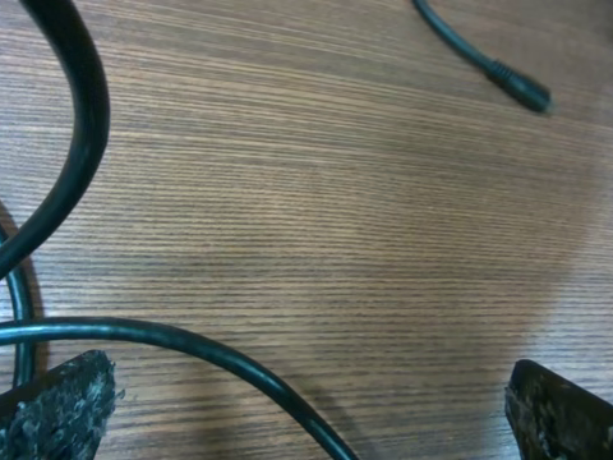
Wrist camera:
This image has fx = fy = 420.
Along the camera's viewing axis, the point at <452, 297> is 17.8cm out.
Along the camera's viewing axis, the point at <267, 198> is 17.0cm out.
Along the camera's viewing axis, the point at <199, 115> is 17.5cm out.
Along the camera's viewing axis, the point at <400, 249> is 17.9cm out.
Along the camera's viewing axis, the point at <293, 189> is 17.5cm out.
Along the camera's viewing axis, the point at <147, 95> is 17.1cm out.
